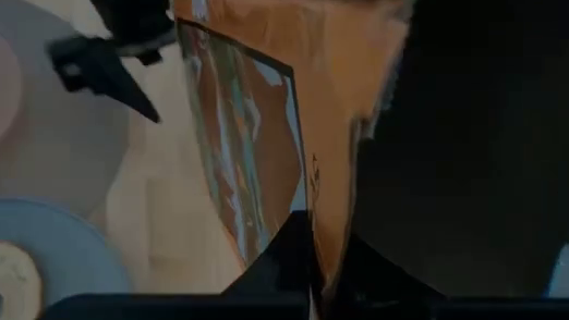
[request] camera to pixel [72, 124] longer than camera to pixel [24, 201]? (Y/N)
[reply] Y
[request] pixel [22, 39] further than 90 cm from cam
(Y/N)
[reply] N
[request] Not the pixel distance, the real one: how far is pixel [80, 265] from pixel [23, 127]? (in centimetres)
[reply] 18.4 cm
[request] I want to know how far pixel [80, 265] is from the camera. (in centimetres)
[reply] 38.4 cm
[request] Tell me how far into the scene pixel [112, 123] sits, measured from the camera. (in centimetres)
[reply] 47.1 cm
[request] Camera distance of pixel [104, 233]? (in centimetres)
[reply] 41.2 cm
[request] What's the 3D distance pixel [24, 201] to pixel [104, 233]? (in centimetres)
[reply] 8.9 cm
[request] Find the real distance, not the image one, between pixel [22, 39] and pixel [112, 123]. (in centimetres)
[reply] 16.4 cm
